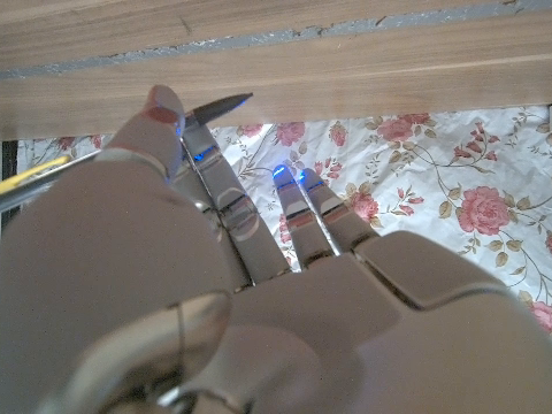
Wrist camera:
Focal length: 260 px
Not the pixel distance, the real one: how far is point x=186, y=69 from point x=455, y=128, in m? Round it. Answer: They're about 0.48 metres apart.
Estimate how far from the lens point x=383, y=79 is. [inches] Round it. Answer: Roughly 15 inches from the viewpoint.
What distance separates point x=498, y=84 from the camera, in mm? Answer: That's 396 millimetres.
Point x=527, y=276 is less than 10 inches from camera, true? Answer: no
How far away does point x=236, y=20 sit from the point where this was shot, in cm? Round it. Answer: It's 26 centimetres away.
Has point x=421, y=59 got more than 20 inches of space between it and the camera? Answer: no
